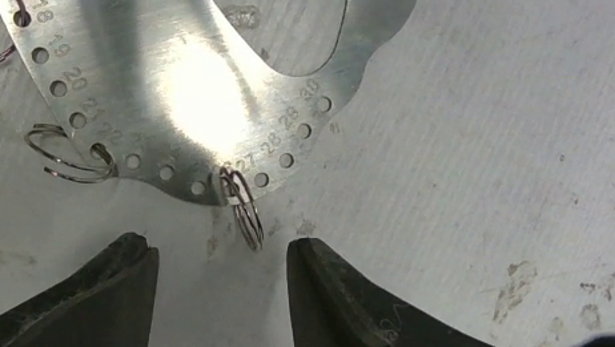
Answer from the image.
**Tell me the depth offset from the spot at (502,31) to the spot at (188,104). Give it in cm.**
about -2.6 centimeters

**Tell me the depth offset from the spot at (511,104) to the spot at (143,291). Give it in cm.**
about -5.9 centimeters

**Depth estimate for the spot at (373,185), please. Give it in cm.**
about 17.7 centimeters

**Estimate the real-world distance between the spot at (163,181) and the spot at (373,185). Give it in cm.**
about 6.3 centimeters

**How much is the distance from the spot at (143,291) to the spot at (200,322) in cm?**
about 4.1 centimeters

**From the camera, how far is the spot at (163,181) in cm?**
about 15.8 centimeters

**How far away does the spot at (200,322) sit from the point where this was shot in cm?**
about 16.6 centimeters

